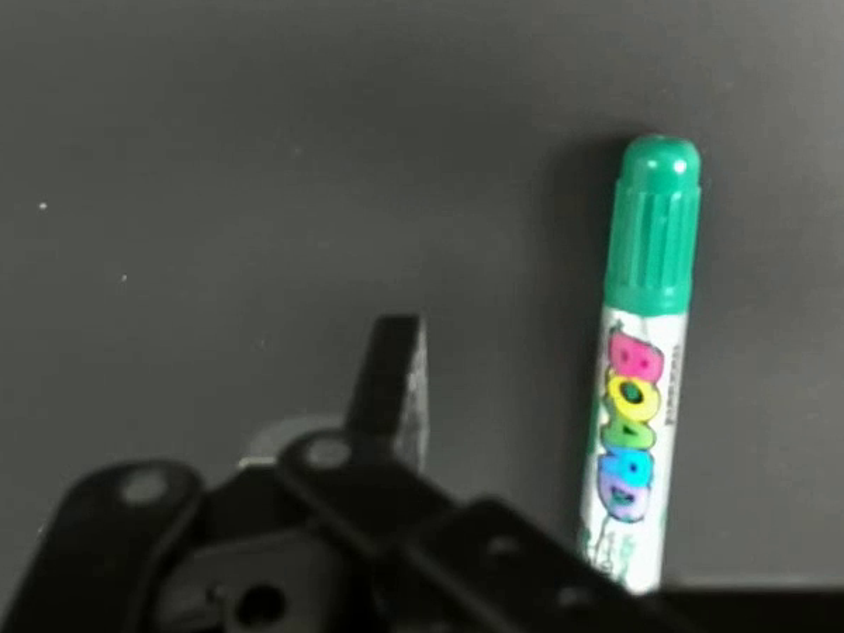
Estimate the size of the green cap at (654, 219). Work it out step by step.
Actual span ≈ 3.4 cm
Endpoints: (645, 313), (662, 137)
Apparent span = √((662 - 645)² + (313 - 137)²) = 177 px
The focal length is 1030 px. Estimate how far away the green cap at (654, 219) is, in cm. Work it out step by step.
Depth = focal length · actual span / apparent span = 1030 · 3.4 / 177 = 19.8 cm
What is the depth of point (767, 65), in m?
0.203
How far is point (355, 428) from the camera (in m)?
0.123
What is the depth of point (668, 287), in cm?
20.0
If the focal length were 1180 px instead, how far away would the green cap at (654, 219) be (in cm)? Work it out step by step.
Depth = focal length · actual span / apparent span = 1180 · 3.4 / 177 = 22.7 cm
